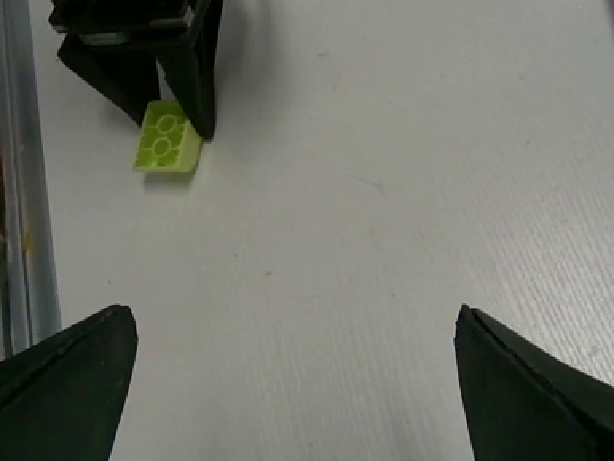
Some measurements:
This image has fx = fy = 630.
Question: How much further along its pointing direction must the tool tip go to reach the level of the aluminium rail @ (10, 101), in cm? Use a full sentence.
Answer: Projected onto the approach axis, the distance from the fingertips to the aluminium rail @ (10, 101) comes to 29.3 centimetres.

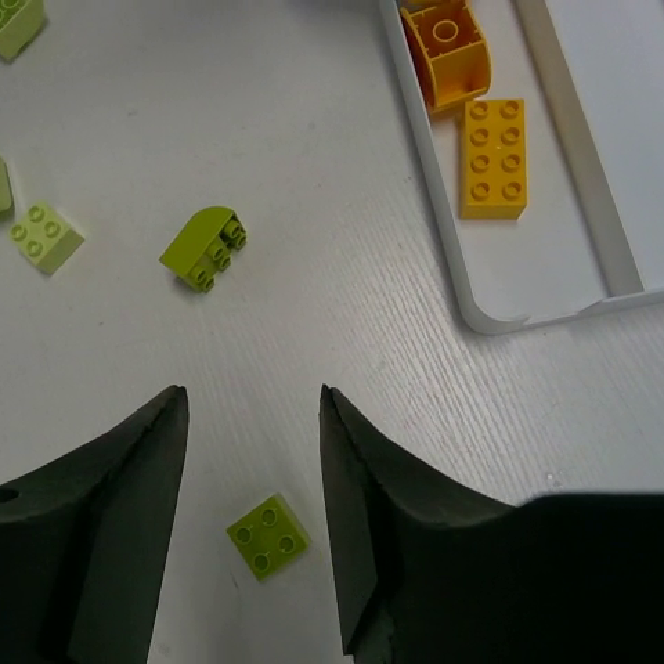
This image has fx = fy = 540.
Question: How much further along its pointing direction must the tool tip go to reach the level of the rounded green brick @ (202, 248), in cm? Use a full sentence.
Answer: Projected onto the approach axis, the distance from the fingertips to the rounded green brick @ (202, 248) comes to 14.8 centimetres.

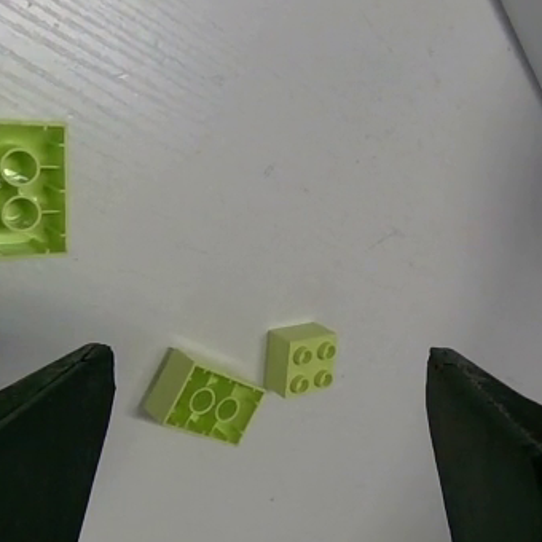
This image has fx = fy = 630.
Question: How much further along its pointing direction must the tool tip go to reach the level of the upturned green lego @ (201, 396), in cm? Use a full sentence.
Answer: Projected onto the approach axis, the distance from the fingertips to the upturned green lego @ (201, 396) comes to 6.3 centimetres.

